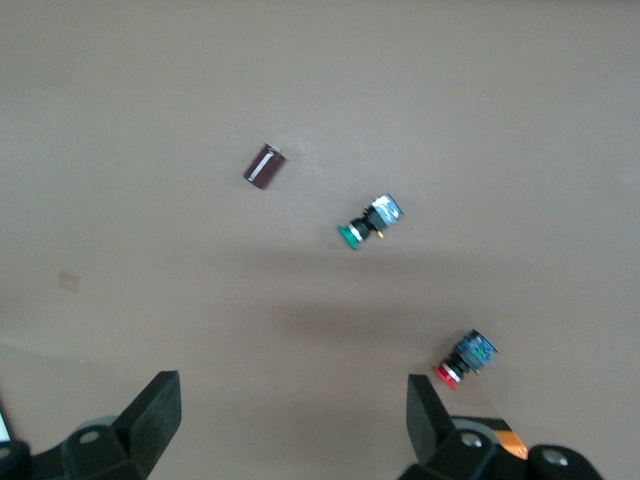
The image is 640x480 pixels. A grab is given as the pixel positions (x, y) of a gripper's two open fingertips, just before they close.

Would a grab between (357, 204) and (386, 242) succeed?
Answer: Yes

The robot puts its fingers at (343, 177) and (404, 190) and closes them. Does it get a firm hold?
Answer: No

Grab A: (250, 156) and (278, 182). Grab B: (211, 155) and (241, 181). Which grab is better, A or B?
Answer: A

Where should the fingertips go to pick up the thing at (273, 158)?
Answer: [[250, 155], [281, 179]]

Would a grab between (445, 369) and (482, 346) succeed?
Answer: No

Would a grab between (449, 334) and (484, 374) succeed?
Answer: Yes

